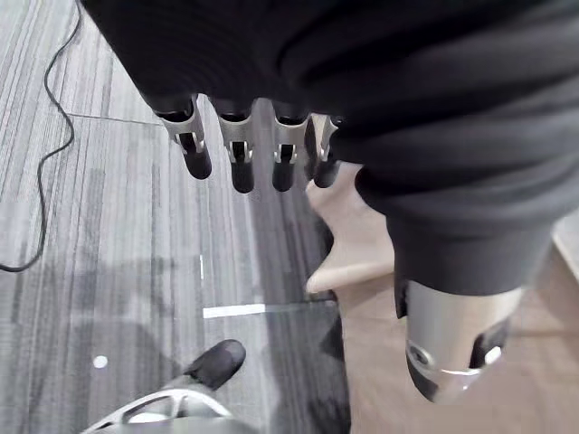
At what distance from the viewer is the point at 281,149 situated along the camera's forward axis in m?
0.159

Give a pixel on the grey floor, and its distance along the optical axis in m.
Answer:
(109, 253), 0.617 m

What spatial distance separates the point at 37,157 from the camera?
2.066 feet

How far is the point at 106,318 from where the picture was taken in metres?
0.573

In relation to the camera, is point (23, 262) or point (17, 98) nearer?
point (23, 262)

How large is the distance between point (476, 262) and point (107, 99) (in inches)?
36.57

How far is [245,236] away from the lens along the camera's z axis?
72.8cm

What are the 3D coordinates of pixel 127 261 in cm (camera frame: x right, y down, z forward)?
(-38.3, 8.1, 62.2)

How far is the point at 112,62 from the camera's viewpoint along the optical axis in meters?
0.782

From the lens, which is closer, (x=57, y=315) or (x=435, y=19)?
(x=435, y=19)

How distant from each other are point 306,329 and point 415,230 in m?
0.683

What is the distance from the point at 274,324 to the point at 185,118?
0.626m

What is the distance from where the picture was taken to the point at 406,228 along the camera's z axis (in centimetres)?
6.9

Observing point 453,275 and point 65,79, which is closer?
point 453,275

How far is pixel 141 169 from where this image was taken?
0.705 meters

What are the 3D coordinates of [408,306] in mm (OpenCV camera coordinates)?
(37, 27, 90)

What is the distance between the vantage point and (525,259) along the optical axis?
6.3cm

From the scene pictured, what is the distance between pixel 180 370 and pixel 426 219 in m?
0.662
